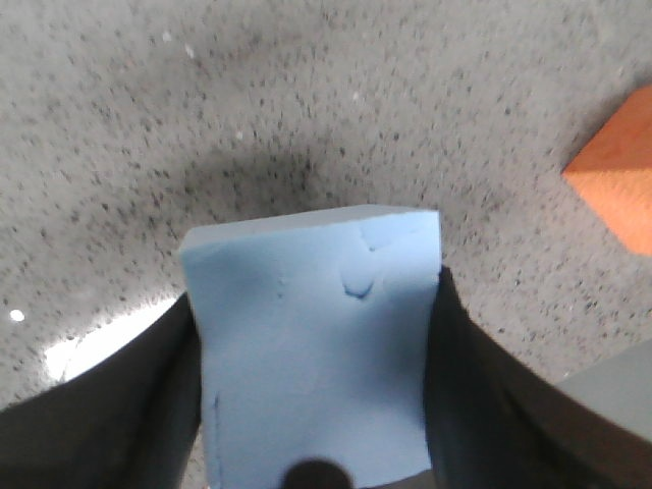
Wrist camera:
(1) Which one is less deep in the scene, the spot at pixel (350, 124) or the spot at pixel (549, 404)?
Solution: spot at pixel (549, 404)
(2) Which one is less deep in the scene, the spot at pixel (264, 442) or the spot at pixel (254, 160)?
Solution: spot at pixel (264, 442)
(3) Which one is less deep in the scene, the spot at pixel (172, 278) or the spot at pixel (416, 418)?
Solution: spot at pixel (416, 418)
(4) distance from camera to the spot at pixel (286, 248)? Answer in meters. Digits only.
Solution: 0.104
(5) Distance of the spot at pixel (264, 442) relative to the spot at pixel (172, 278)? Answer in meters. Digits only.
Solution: 0.124
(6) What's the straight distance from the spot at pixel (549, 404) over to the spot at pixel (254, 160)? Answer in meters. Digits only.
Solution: 0.172
